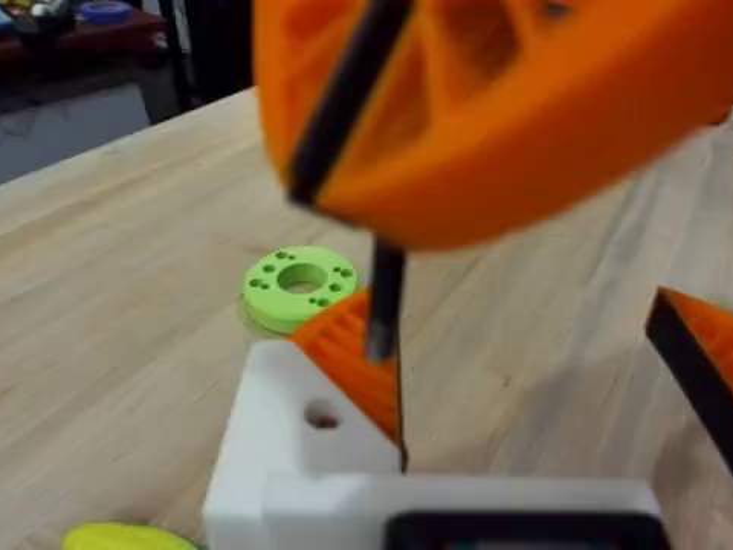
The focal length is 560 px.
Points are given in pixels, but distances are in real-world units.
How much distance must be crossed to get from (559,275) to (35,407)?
1.318ft

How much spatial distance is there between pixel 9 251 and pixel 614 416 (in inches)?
19.64

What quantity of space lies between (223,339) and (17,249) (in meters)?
0.224

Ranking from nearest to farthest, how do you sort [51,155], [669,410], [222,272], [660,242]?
[669,410]
[222,272]
[660,242]
[51,155]

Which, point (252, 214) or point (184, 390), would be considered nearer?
point (184, 390)

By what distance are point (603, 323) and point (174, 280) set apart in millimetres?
347

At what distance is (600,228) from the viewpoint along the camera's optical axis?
538mm

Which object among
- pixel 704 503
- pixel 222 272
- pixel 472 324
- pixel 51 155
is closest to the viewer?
pixel 704 503

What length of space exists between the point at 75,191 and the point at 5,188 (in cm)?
7.0

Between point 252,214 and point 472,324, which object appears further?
point 252,214

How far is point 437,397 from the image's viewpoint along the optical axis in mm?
368

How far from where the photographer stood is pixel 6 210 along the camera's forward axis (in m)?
0.546

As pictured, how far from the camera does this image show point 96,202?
0.559 meters

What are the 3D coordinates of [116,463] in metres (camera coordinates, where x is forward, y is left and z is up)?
(0.327, 0.143, -0.109)

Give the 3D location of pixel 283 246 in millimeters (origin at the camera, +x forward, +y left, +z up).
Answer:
(504, 74, 25)

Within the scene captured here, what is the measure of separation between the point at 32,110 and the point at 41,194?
3.489 ft

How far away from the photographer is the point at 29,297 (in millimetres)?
444

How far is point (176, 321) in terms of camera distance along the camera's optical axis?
1.389 ft

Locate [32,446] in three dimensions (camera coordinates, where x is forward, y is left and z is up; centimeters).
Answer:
(33.7, 19.5, -10.1)

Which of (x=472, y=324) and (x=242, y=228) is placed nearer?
(x=472, y=324)

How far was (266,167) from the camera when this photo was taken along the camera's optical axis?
62.5 cm

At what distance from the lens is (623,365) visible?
15.47 inches

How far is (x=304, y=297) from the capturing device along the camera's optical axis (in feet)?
1.362
